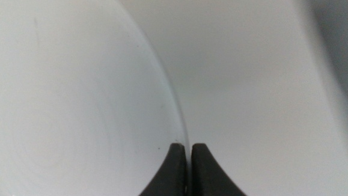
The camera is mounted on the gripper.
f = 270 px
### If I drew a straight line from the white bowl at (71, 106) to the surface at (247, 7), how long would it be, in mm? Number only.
160

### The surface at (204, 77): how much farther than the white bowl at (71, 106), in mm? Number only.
97

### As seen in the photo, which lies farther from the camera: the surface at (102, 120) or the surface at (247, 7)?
surface at (247, 7)

